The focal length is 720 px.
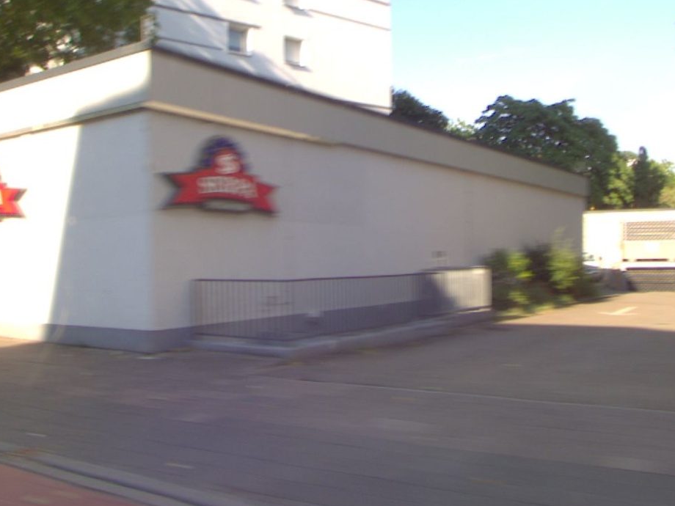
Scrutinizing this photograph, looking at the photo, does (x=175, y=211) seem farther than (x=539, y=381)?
Yes

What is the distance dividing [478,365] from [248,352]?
3.26 m

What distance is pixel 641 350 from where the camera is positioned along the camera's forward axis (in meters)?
11.8

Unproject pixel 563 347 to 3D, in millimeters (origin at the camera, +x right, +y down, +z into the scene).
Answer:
(3821, 1541, 12302)

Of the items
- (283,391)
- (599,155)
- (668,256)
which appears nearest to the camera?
(283,391)

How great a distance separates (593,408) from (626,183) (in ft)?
210

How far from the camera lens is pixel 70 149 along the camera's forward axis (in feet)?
38.6

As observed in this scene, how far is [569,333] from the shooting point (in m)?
15.0

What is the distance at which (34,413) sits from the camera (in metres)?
7.22

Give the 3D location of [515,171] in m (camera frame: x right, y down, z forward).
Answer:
(5.45, -2.38, 22.48)

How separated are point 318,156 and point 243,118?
2.34 metres

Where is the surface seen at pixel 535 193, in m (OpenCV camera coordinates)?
(6.51, -1.87, 24.18)

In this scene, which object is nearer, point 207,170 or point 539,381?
point 539,381

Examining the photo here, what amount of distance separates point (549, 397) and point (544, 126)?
64722 mm

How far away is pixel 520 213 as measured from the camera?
23.1 metres

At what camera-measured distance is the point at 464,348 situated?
12034mm

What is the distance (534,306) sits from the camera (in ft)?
67.8

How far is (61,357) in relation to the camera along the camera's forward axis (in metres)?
10.6

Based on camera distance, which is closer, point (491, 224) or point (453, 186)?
point (453, 186)

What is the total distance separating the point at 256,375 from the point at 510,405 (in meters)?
3.40

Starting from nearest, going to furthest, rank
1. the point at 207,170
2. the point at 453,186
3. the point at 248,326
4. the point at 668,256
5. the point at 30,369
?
the point at 30,369 < the point at 207,170 < the point at 248,326 < the point at 453,186 < the point at 668,256

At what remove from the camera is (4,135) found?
42.0ft

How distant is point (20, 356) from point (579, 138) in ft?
201
